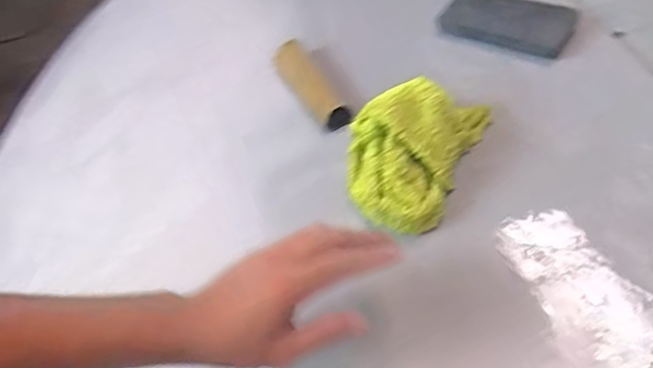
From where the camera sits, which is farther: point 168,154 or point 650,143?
point 168,154

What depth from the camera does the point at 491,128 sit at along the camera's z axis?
584mm

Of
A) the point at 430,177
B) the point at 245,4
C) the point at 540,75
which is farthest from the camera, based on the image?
the point at 245,4

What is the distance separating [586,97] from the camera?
572mm

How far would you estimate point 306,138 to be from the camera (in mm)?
635

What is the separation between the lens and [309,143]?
63.1cm

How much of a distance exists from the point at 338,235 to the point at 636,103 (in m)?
0.326

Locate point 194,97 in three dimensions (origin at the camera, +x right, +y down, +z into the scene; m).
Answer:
(-0.167, -0.109, 0.743)

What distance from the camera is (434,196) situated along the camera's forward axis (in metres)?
0.527

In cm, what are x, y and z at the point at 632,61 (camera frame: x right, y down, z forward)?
(30.9, -12.4, 59.3)

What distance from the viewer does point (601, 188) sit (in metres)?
0.517

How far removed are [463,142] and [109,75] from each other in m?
0.563

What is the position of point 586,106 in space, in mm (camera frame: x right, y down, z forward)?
(251, -75, 567)

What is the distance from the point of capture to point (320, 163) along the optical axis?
0.618 meters

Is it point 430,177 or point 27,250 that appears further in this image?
point 27,250

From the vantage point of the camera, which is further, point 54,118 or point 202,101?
point 54,118

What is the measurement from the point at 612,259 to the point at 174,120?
50.6cm

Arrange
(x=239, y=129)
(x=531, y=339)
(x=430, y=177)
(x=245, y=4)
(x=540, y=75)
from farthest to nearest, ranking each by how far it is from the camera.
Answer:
1. (x=245, y=4)
2. (x=239, y=129)
3. (x=540, y=75)
4. (x=430, y=177)
5. (x=531, y=339)

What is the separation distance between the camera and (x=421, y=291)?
0.516m

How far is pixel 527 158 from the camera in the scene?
554mm

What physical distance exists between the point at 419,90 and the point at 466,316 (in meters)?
0.207

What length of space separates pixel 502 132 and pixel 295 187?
21.5 cm

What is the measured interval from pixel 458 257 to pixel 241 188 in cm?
23.9
